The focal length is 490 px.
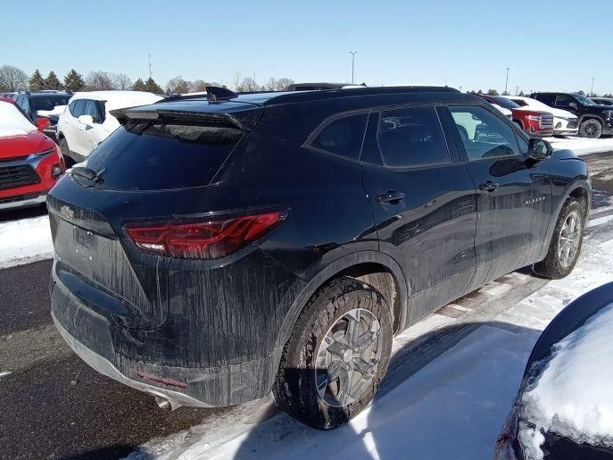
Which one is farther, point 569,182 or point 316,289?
point 569,182

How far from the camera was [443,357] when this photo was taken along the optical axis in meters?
3.42

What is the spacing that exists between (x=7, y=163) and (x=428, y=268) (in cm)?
661

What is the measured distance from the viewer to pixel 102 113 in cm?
1046

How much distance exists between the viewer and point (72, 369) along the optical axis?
351 cm

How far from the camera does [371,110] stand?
3.05m

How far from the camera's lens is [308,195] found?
8.23ft

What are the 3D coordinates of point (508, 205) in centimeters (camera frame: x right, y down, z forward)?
(159, -19, 380)

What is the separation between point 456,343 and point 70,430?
2609 millimetres

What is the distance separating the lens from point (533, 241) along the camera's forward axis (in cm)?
424

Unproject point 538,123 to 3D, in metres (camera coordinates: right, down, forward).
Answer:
(8.51, -3.89, 17.69)

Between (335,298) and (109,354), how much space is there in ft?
3.78

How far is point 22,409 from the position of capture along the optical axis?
3076 mm

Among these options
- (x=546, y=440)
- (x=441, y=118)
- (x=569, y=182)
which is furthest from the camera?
(x=569, y=182)

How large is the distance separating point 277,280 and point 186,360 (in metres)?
0.54

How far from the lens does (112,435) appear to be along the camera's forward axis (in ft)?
9.24

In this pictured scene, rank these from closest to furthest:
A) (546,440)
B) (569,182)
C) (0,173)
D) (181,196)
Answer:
(546,440) → (181,196) → (569,182) → (0,173)

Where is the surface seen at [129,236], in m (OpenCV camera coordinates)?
(-0.81, 0.03, 2.28)

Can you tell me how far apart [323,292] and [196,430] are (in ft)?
3.67

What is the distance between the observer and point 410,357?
3.46 m

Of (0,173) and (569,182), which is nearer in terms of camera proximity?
(569,182)

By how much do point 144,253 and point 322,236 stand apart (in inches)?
33.5

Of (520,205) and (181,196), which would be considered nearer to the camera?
(181,196)
